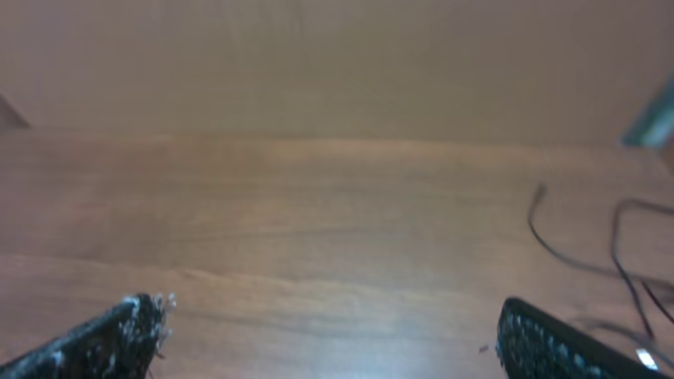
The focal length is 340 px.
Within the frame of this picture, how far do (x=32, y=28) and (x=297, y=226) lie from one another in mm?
704

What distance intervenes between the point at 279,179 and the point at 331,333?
0.346 metres

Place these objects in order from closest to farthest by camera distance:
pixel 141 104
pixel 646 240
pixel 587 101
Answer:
pixel 646 240 → pixel 587 101 → pixel 141 104

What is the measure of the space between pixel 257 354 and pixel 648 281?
620mm

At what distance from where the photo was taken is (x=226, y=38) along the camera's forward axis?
0.676 meters

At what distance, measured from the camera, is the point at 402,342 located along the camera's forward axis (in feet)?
1.653

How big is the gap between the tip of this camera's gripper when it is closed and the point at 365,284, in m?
0.493

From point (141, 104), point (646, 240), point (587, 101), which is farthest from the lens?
point (141, 104)

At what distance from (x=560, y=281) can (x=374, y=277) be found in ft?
0.980

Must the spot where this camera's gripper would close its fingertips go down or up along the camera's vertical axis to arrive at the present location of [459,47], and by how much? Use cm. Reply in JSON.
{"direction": "up", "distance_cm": 29.4}

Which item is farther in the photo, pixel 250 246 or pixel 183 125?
pixel 183 125

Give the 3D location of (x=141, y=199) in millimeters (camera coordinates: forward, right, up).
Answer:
(736, -417, -25)

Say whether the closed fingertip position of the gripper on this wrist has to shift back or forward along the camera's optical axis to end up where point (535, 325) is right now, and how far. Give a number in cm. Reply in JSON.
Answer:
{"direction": "back", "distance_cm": 1.7}

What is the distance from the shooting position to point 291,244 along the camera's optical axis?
2.072ft

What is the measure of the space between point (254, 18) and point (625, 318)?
78.6cm

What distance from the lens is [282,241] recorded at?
63.8cm

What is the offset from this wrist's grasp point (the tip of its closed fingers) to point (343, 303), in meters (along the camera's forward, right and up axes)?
(0.456, 0.016, -0.152)

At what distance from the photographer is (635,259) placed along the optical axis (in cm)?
56.0

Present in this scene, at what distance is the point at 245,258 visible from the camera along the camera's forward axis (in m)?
0.620

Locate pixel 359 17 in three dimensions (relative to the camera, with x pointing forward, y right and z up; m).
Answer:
(0.612, 0.046, 0.306)

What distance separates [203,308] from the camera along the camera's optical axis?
56.2 cm

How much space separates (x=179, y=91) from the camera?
0.785 meters

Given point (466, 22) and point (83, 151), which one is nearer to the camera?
point (466, 22)

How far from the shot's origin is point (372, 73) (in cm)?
69.1

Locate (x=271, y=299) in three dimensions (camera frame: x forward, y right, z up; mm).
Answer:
(564, -104, -185)

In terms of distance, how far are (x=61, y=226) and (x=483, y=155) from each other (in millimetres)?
907
